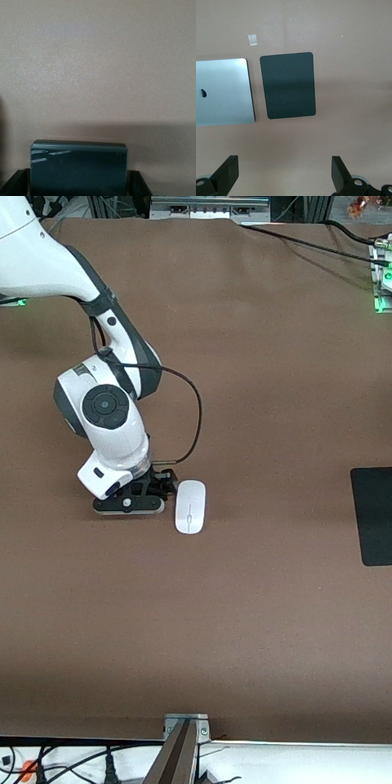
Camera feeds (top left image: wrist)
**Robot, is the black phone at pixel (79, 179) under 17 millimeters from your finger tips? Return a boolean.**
false

